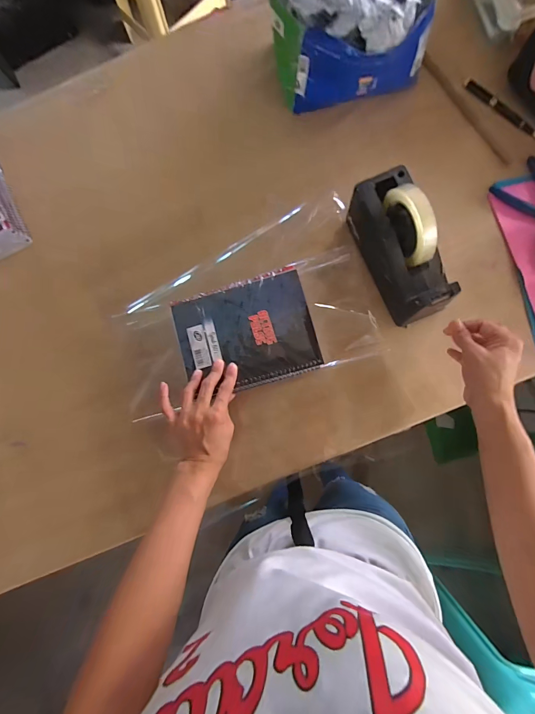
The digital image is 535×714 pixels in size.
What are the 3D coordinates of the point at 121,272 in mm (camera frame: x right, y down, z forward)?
(-275, -159, 610)

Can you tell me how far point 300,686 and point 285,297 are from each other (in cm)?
39.9

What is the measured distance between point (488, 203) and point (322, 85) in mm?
325

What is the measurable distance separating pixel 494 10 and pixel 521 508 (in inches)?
30.28

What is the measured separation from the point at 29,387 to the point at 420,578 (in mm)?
691

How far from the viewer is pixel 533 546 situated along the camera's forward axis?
31.8 centimetres

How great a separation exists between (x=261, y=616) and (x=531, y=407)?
121.3 cm

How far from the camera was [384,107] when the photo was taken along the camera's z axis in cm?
56.1

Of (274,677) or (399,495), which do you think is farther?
(399,495)

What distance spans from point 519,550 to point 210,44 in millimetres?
922

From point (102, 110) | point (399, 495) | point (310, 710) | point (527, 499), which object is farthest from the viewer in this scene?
point (399, 495)

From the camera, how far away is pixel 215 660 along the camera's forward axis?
208mm

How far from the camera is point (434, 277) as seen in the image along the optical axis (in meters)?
0.432

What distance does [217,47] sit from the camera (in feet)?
2.055

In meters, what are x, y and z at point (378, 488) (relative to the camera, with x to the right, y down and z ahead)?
(0.455, 0.537, 1.352)

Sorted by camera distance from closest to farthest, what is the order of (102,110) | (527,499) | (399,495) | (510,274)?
1. (527,499)
2. (510,274)
3. (102,110)
4. (399,495)

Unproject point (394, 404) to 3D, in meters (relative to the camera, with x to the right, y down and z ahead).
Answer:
(0.194, 0.072, 0.502)

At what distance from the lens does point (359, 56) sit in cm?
45.1

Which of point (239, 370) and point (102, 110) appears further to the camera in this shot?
point (102, 110)

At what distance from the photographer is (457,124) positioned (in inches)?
21.33

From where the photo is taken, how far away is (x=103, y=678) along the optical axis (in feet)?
0.860

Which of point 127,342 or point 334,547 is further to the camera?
point 127,342

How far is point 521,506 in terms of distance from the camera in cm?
33.2
